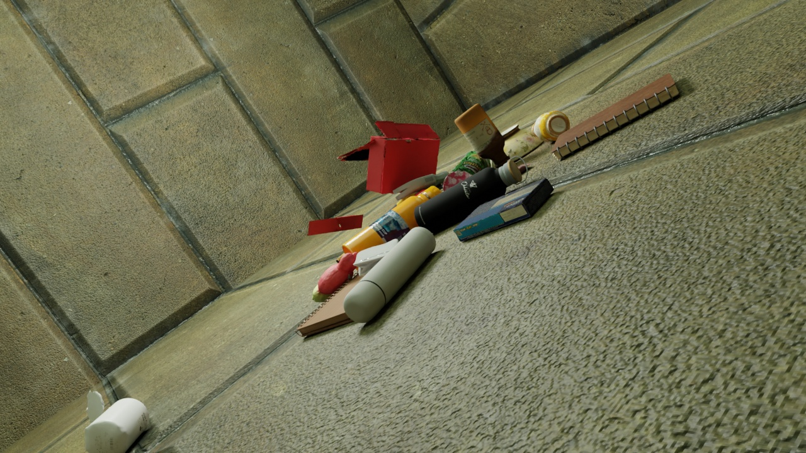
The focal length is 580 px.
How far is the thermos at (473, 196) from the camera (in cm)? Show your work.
Opposite edges: (418, 226), (518, 168)
True size across the line of sight ≈ 21.4 cm
Apparent size = √((518 − 418)² + (226 − 168)²) = 116 px
Distance from the camera = focal length × true size / apparent size = 580 × 21.4 / 116 = 107.0 cm
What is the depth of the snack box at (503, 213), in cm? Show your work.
Opposite edges: (455, 233), (553, 190)
True size across the line of sight ≈ 16.4 cm
Apparent size = √((553 − 455)² + (233 − 190)²) = 107 px
Distance from the camera = focal length × true size / apparent size = 580 × 16.4 / 107 = 88.9 cm
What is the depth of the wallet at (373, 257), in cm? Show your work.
Opposite edges: (358, 275), (397, 239)
True size across the line of sight ≈ 9.3 cm
Apparent size = √((397 − 358)² + (275 − 239)²) = 53 px
Distance from the camera = focal length × true size / apparent size = 580 × 9.3 / 53 = 101.8 cm
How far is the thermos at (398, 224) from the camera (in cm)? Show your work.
Opposite edges: (346, 254), (435, 186)
True size across the line of sight ≈ 23.0 cm
Apparent size = √((435 − 346)² + (254 − 186)²) = 112 px
Distance from the camera = focal length × true size / apparent size = 580 × 23.0 / 112 = 119.1 cm
